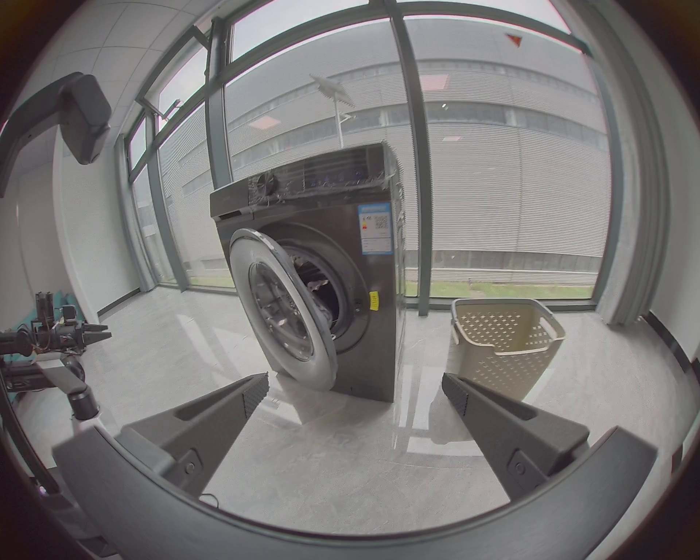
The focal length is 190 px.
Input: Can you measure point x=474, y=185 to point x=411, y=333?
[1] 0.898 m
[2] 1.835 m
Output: 1
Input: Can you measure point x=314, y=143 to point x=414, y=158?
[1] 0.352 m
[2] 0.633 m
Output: 2
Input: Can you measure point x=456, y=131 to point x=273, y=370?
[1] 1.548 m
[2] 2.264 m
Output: 1
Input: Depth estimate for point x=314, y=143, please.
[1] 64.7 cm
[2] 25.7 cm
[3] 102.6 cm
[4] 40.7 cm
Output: 3
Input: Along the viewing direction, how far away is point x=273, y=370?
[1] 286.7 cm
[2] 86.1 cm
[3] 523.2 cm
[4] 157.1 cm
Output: 2
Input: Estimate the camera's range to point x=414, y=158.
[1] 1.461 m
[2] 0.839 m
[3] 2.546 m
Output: 2
